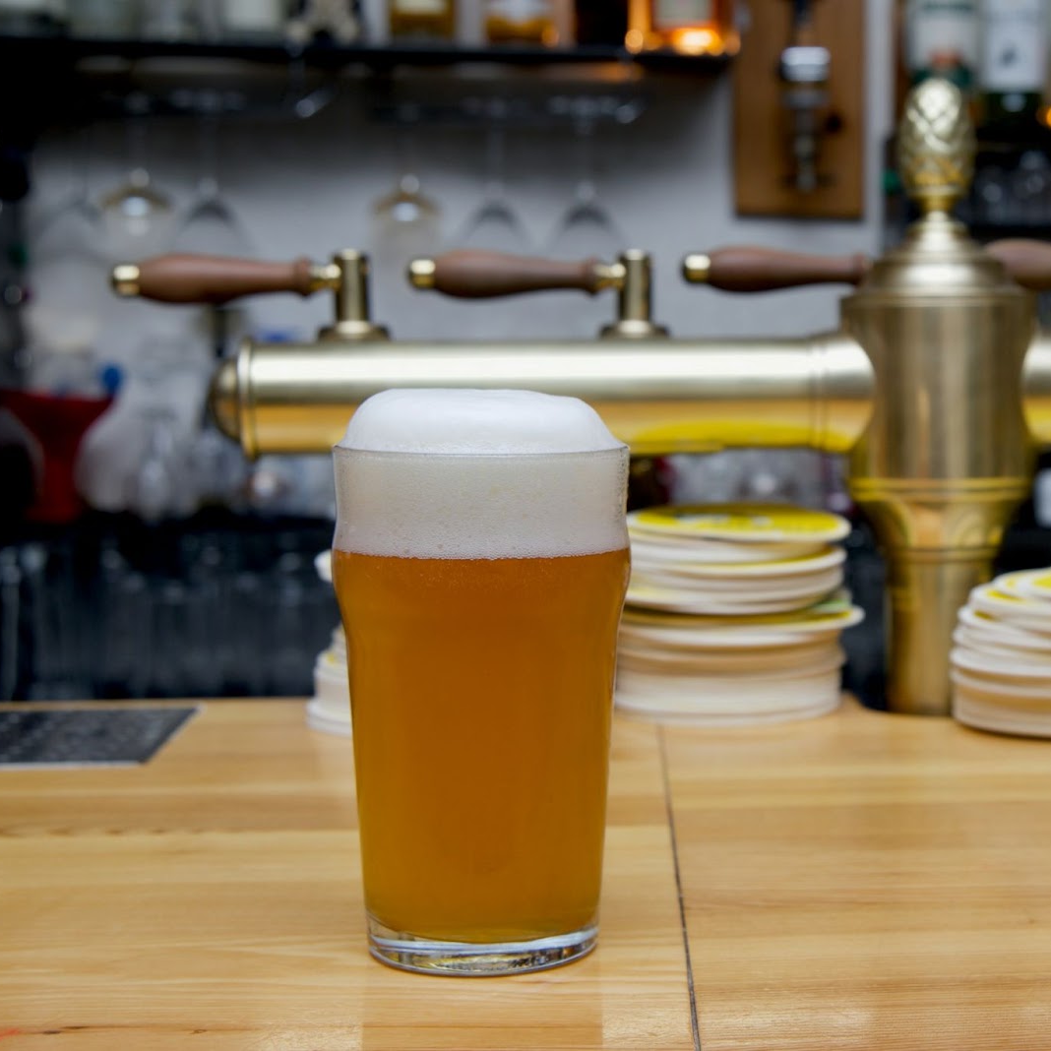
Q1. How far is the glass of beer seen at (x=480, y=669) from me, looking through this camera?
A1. Roughly 85.2 centimeters from the viewpoint.

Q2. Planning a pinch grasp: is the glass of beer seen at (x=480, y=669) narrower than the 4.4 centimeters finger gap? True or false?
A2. False.

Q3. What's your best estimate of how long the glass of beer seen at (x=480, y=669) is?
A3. It's 18.2 centimeters long.

